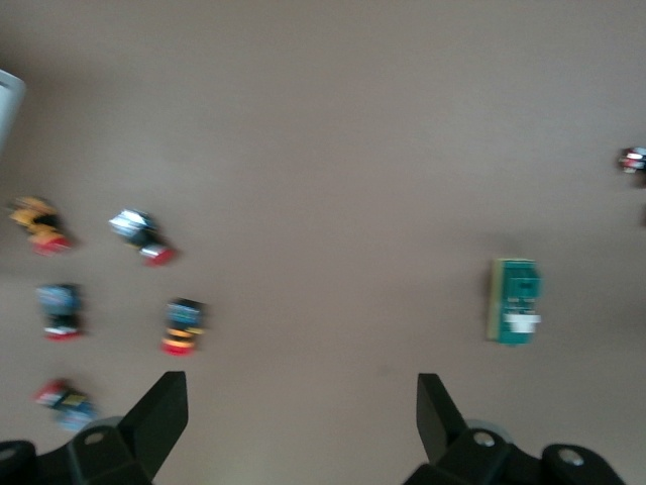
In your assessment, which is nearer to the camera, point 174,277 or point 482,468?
point 482,468

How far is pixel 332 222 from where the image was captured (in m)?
0.558

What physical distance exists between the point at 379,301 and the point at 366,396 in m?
0.150

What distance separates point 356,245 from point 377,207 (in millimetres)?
60

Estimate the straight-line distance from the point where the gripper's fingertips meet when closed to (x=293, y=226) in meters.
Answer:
0.405

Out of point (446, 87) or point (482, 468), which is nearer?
point (482, 468)

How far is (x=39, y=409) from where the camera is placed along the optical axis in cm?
58.9

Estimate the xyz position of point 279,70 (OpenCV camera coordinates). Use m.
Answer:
(-0.064, -0.239, 0.528)

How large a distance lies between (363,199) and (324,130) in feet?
0.359

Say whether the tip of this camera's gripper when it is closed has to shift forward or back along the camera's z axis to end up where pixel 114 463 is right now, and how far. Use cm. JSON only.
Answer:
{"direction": "back", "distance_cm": 6.9}

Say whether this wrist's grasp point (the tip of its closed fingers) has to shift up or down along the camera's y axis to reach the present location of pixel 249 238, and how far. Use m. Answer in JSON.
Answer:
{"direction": "up", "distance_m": 0.074}

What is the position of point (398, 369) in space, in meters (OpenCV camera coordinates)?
(0.109, 0.185, 0.591)

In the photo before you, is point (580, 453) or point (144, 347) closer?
point (580, 453)

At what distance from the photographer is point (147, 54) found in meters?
0.522

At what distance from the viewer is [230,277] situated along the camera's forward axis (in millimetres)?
566

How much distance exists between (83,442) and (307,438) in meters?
0.558

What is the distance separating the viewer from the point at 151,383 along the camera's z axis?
587 millimetres

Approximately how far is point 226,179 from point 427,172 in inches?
11.11

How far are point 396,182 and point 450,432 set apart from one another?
466mm

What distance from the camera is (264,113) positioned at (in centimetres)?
53.5

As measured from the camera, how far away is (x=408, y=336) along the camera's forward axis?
1.915ft

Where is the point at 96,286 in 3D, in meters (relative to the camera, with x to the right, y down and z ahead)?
(-0.334, 0.057, 0.564)

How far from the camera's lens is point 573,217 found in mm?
565

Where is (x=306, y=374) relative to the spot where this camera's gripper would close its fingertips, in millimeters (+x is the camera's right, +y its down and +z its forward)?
(-20, 130, 425)

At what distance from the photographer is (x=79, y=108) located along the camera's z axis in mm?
530
